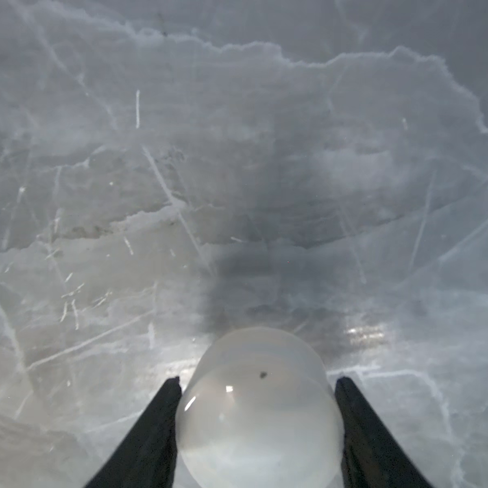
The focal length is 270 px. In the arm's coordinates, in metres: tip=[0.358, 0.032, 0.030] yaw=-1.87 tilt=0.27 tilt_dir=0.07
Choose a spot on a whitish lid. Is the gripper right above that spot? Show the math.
Whitish lid: at (258, 418)
Spot straight below the gripper: (261, 394)
Gap right in the picture ≈ 0.000 m
Gap up in the picture ≈ 0.004 m
Picture right, in the arm's axes = (cos(yaw), sin(yaw)) = (cos(-1.87), sin(-1.87)) = (-0.295, -0.956)
Picture up, in the arm's axes = (-sin(yaw), cos(yaw)) = (0.956, -0.295)
Move = gap right × picture right + gap up × picture up = 0.000 × (-0.295, -0.956) + 0.004 × (0.956, -0.295) = (0.004, -0.001) m
New position = tip + move = (0.358, 0.032) + (0.004, -0.001) = (0.362, 0.031) m
Length of the move = √(0.004² + (-0.001)²) = 0.004 m
Lined up (within 0.02 m)? 0.004 < 0.02, so yes
